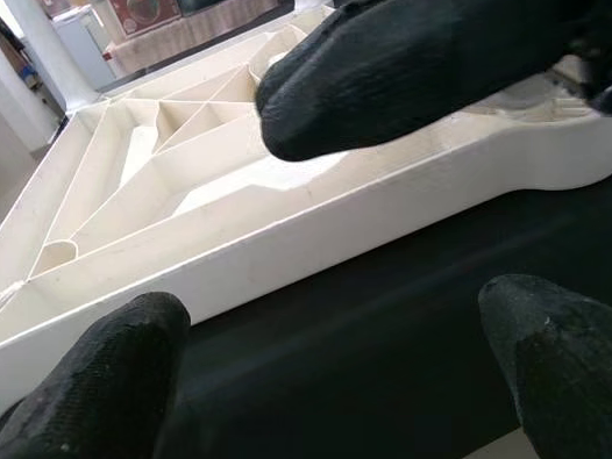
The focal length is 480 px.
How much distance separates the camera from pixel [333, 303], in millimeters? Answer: Approx. 213 mm
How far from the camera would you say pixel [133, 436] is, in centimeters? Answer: Approx. 6.8 cm
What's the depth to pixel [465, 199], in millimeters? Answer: Approx. 214 mm
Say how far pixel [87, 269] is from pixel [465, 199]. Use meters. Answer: Approx. 0.186 m
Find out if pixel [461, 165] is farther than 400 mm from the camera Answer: No
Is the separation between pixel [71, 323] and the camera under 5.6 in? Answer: No
